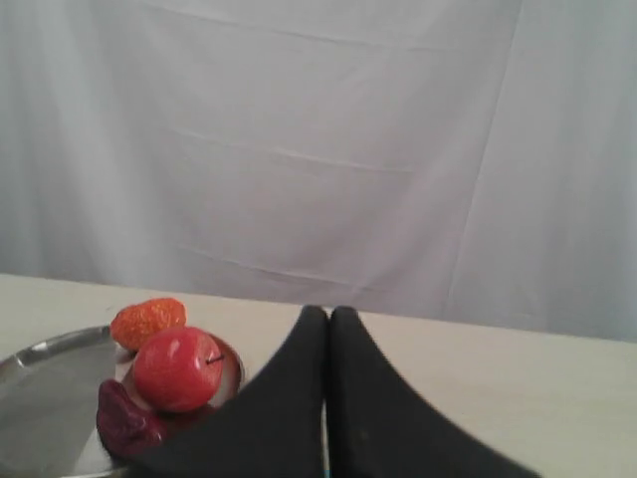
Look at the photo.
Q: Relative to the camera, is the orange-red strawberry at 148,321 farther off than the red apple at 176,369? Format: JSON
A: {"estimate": true}
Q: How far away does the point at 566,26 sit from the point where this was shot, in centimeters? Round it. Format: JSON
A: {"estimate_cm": 93}
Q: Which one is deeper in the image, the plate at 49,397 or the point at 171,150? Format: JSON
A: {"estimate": "point at 171,150"}
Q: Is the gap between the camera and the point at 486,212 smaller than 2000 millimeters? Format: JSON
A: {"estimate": true}
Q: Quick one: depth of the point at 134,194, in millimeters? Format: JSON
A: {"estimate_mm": 1126}
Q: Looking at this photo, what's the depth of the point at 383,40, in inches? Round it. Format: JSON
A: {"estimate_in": 39}
